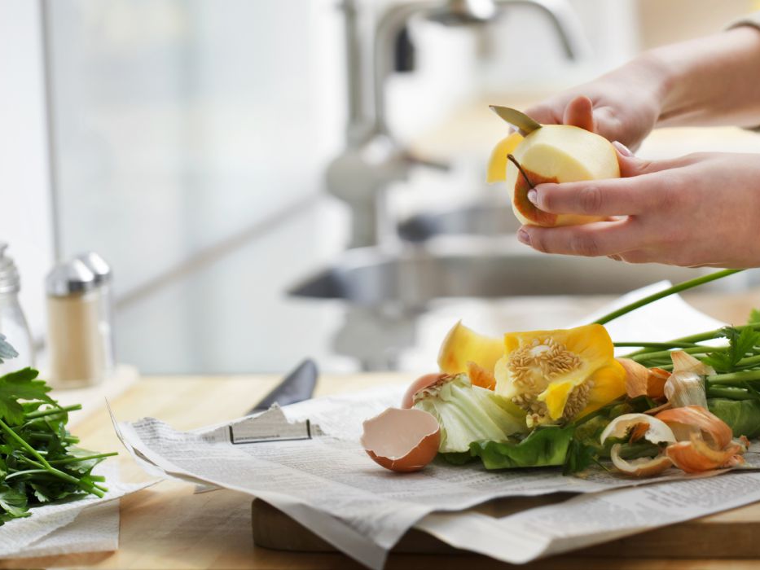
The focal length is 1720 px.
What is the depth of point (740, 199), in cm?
100.1
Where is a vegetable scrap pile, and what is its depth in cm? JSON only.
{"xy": [646, 389], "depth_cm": 107.1}
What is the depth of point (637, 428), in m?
1.028
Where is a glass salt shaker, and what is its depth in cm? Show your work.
Pixel: (14, 316)
Edge pixels: (4, 243), (20, 369)
Size in the image = sqrt((20 - 4)^2 + (369 - 243)^2) = 127 px
Physical size ≈ 9.7 cm
Distance = focal length * physical size / size in the image = 1720 * 9.7 / 127 = 131.4 cm
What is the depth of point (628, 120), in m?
1.211
